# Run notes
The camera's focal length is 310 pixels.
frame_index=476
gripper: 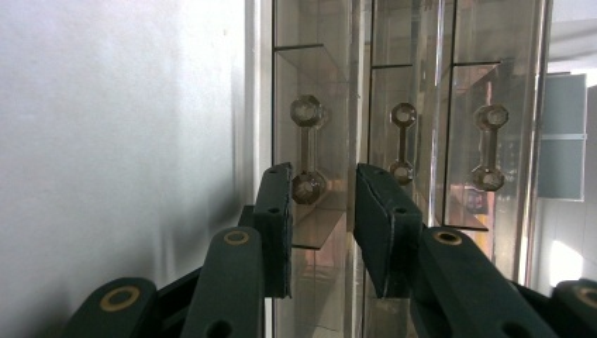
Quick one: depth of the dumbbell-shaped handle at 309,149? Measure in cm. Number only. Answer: 9.7
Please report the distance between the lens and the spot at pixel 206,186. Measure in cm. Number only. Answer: 8.6
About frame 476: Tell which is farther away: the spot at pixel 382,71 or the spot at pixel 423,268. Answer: spot at pixel 382,71
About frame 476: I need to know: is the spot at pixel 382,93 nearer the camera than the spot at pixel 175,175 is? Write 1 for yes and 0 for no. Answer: 0
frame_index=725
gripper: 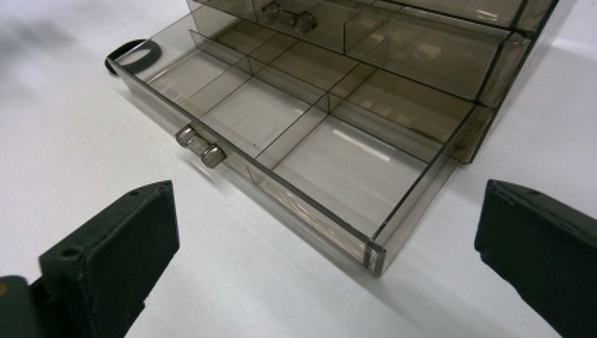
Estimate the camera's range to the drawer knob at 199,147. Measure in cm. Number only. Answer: 16.7
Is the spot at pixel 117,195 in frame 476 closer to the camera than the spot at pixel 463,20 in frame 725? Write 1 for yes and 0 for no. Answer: 1
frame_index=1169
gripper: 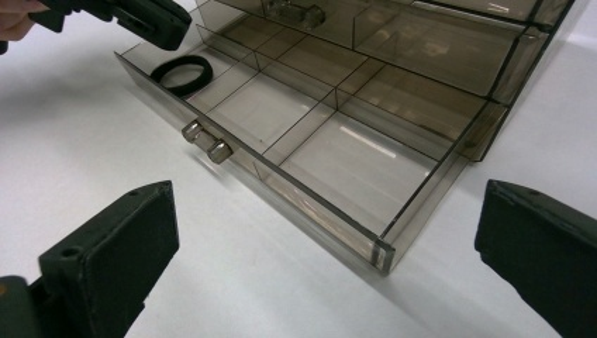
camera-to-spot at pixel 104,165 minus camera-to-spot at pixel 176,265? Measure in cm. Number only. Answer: 4.6
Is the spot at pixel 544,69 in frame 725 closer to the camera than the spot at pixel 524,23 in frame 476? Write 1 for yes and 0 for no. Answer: 0
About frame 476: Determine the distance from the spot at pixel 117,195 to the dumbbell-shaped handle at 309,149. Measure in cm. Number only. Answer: 5.5
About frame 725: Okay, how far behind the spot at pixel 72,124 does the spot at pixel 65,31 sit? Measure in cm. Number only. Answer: 9.9
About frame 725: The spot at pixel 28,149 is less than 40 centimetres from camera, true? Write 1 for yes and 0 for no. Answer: 1
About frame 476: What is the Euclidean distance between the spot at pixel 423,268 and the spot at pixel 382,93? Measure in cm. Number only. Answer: 9.0
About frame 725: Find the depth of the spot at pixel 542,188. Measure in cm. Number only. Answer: 14.7
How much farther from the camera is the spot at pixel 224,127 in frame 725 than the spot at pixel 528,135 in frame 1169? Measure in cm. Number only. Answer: 3.7
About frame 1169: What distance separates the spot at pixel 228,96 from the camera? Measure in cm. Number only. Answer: 21.5
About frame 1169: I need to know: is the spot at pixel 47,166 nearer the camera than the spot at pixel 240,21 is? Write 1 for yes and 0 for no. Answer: 1
